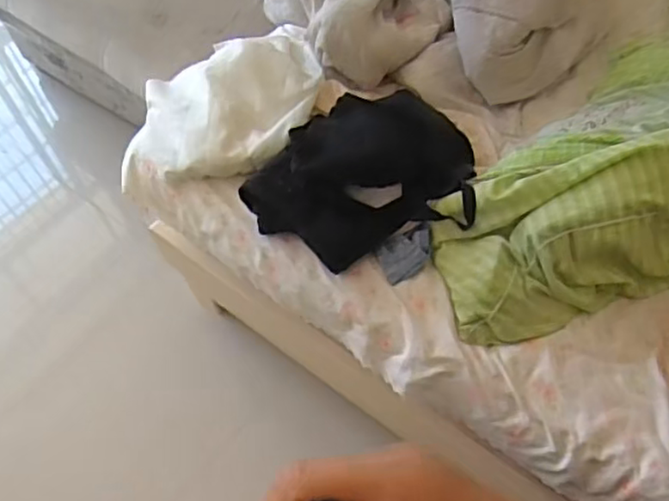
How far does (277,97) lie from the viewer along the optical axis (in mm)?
1082

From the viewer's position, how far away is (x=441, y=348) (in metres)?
0.868

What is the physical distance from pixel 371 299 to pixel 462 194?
0.616 feet

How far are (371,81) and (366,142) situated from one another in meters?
0.197

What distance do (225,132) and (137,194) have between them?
7.34 inches

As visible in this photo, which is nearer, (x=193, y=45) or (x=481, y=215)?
(x=481, y=215)

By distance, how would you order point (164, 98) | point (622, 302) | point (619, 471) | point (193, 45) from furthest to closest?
point (193, 45)
point (164, 98)
point (622, 302)
point (619, 471)

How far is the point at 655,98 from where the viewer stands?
996 millimetres

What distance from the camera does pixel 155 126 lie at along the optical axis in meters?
1.090

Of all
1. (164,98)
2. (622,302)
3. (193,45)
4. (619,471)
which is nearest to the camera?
(619,471)

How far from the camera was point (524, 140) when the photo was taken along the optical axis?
102.7 centimetres

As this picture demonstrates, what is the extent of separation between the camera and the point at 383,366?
3.018 feet

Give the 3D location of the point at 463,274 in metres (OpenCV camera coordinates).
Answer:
(0.169, 0.032, 0.880)

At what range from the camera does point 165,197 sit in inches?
41.99

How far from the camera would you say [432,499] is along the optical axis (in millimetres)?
221

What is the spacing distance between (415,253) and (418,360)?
147 mm

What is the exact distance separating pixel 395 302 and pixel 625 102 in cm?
47.8

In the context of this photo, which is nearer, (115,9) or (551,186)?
(551,186)

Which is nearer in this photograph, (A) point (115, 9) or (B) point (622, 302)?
(B) point (622, 302)

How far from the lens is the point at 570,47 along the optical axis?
3.705ft

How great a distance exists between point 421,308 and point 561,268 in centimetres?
18.7

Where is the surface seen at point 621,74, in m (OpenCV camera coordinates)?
(0.462, -0.284, 1.075)

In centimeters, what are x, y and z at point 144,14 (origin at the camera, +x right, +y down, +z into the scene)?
(-42.4, -52.7, 149.9)
